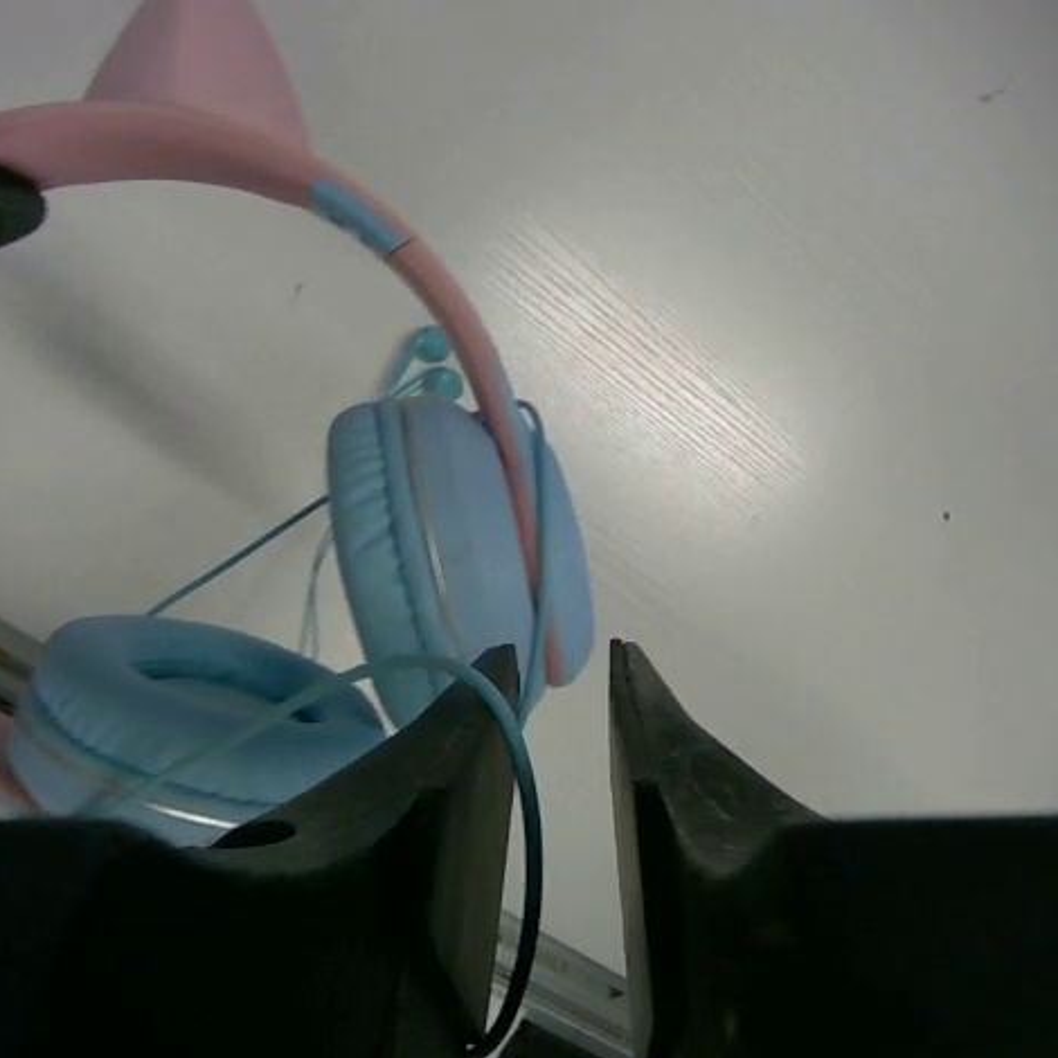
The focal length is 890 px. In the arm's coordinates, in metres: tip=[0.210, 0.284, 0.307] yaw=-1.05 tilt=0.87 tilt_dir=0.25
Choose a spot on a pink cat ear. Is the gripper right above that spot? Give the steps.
Pink cat ear: at (201, 55)
Where the gripper would land: (505, 625)
Error right in the picture ≈ -0.062 m
Error up in the picture ≈ 0.128 m
Picture right, in the arm's axes = (cos(yaw), sin(yaw)) = (cos(-1.05), sin(-1.05)) = (0.498, -0.867)
Picture up, in the arm's axes = (-sin(yaw), cos(yaw)) = (0.867, 0.498)
Move = error right · picture right + error up · picture up = -0.062 · (0.498, -0.867) + 0.128 · (0.867, 0.498) = (0.080, 0.117) m
Goal = tip + move = (0.210, 0.284) + (0.080, 0.117) = (0.290, 0.401) m
Distance to move = √(0.080² + 0.117²) = 0.142 m
Lined up (within 0.02 m)? 0.142 ≥ 0.02, so no
